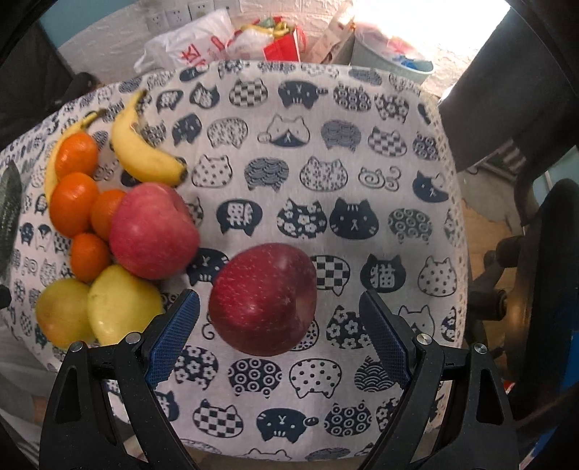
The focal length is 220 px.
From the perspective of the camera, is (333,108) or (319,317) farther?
(333,108)

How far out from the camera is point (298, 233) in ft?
0.601

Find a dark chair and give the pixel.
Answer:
(525, 90)

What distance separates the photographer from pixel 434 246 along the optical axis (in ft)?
0.508

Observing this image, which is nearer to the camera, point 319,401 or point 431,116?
point 319,401

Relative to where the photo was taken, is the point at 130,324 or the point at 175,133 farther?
the point at 175,133

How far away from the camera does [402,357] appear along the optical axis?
0.207ft

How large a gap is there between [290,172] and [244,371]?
0.569 ft

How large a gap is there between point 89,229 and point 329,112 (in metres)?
0.261

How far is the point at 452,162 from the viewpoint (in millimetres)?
171

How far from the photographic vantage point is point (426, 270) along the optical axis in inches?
6.09

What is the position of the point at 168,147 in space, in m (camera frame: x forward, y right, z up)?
(0.201, -0.117, 0.091)

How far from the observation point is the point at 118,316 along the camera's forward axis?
110 millimetres

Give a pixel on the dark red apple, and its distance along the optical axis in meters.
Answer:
[263, 298], 0.107 meters

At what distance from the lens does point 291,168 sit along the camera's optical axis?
196 mm

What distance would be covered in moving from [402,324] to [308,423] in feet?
0.422

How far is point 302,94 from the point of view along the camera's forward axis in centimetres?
19.1

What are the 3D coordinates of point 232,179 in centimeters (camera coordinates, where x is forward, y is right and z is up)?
(19.5, -4.3, 4.9)

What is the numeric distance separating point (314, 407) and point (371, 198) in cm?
18.3
